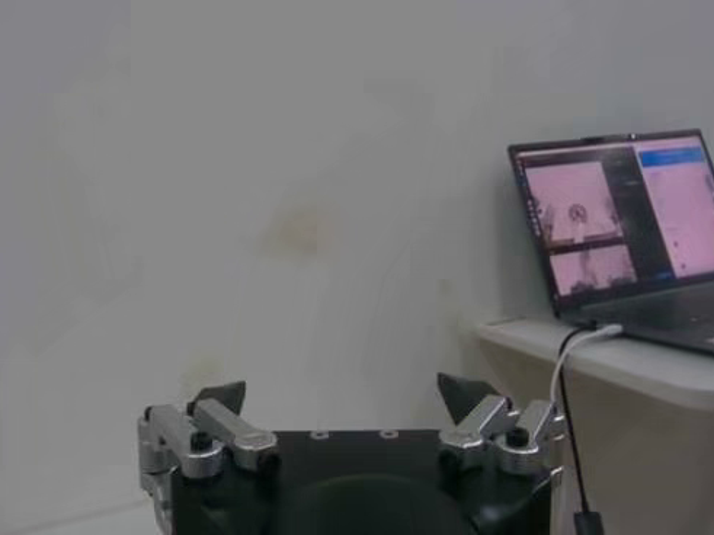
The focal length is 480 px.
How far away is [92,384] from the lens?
0.576 meters

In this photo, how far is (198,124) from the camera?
2.015 feet

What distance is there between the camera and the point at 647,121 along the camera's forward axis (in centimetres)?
88.8

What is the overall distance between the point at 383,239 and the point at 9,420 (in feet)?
1.770

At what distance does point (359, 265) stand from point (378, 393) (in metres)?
0.192

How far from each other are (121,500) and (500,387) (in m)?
0.580

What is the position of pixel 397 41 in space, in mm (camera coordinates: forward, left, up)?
(716, -58, 333)

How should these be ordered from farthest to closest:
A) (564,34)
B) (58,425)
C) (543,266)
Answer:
1. (564,34)
2. (543,266)
3. (58,425)

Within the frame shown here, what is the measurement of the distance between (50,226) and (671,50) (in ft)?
3.488

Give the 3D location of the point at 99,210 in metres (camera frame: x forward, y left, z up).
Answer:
(0.575, 0.322, 0.072)

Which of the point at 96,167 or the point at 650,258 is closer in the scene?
the point at 96,167

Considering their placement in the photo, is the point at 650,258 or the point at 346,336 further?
the point at 650,258

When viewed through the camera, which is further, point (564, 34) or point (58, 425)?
point (564, 34)

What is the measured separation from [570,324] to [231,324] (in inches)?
18.21

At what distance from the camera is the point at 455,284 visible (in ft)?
2.474

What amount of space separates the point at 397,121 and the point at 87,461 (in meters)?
0.626

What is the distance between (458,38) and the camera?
2.473 ft

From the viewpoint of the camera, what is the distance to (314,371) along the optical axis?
2.219 feet

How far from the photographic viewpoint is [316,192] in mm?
673

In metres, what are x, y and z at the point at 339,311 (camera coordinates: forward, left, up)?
(0.688, 0.027, -0.064)

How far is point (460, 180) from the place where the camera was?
29.72 inches

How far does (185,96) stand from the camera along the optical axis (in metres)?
0.608

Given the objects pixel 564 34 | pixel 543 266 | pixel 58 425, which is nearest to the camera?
pixel 58 425
